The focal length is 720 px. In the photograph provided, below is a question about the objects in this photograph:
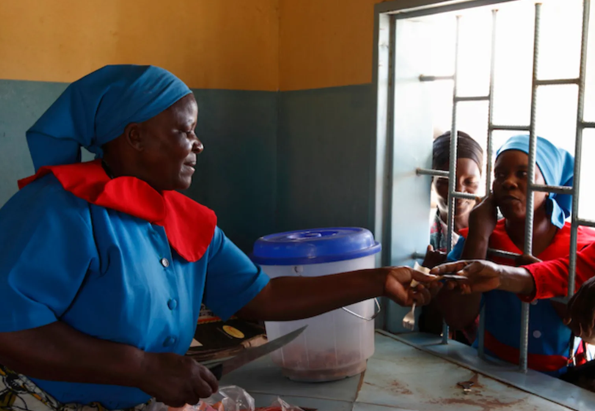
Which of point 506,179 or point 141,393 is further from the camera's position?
point 506,179

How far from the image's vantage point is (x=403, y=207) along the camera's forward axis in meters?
2.81

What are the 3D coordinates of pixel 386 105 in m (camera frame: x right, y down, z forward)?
(0.34, -0.38, 2.74)

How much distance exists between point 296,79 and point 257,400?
5.29ft

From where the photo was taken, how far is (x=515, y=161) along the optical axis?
240 centimetres

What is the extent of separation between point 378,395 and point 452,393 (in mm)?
226

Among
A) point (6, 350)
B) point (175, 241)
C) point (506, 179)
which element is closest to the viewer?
point (6, 350)

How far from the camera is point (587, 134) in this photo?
2562mm

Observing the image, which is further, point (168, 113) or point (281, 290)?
point (281, 290)

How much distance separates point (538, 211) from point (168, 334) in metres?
1.37

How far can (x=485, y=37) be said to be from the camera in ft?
10.6

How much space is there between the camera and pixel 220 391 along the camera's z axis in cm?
200

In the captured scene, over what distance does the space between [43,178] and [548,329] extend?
167 centimetres

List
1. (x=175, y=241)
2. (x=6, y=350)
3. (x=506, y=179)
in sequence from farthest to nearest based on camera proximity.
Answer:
1. (x=506, y=179)
2. (x=175, y=241)
3. (x=6, y=350)

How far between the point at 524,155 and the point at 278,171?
1376 millimetres

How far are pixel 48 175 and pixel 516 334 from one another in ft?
5.22

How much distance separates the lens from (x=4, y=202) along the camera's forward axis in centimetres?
286

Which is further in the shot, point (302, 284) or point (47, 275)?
point (302, 284)

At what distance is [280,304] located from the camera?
84.1 inches

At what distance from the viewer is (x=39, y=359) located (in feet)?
5.15

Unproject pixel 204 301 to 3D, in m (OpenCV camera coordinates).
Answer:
(-0.27, 0.28, 2.12)

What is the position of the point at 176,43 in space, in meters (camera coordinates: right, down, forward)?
(-0.51, -0.69, 3.17)

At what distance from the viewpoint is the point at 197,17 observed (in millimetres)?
3217
